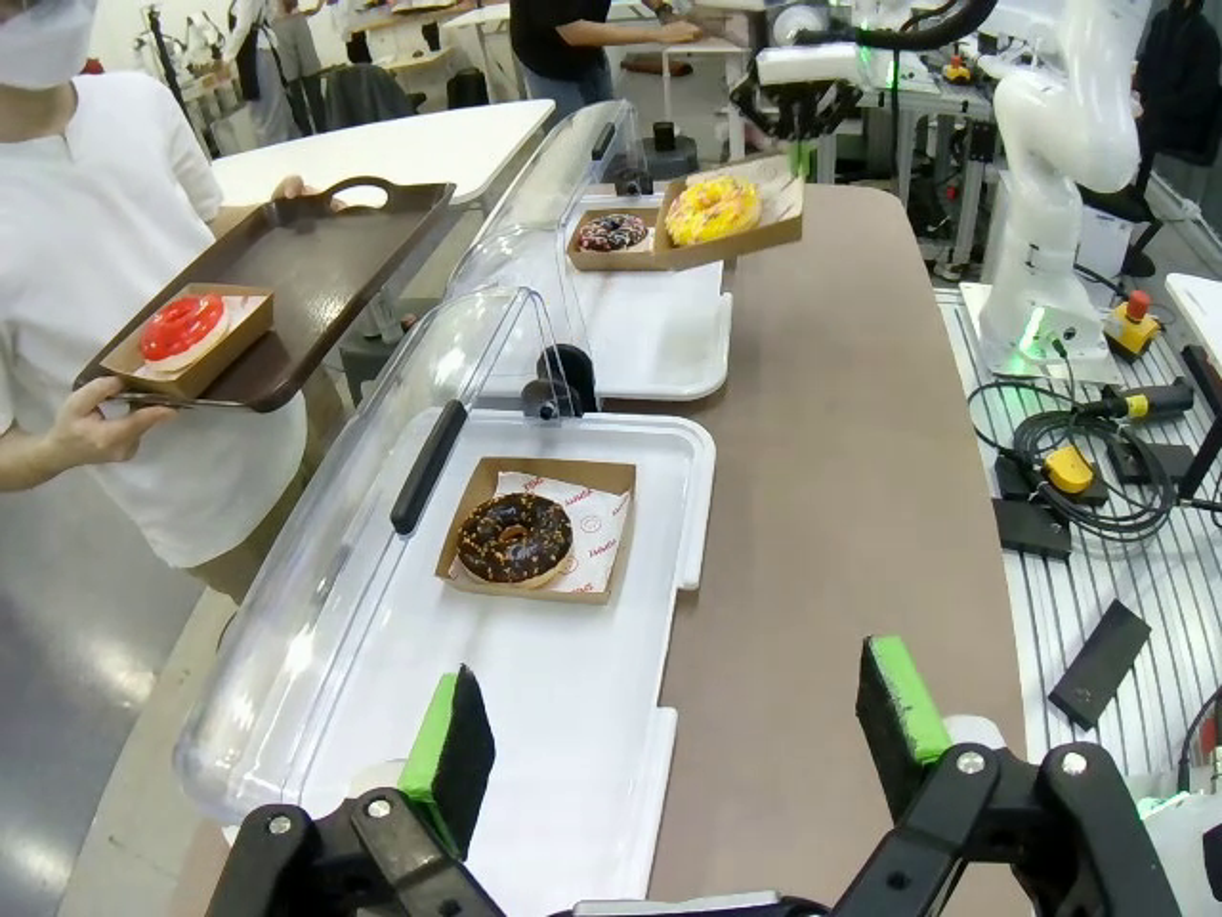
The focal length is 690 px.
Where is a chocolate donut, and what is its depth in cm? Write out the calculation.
Position in the image: (516, 539)
Edges: (459, 540), (571, 540)
Span in pixels = 571 − 459 = 112 px
Real span ≈ 9.0 cm
Depth = focal length × real span ÷ span in pixels = 690 × 9.0 ÷ 112 = 55.4 cm
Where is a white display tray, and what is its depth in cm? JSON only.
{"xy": [569, 673], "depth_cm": 48.0}
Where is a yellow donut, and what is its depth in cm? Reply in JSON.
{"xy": [718, 209], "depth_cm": 59.5}
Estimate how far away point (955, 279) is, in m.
2.277
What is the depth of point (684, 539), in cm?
53.4
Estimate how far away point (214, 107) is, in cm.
248.0
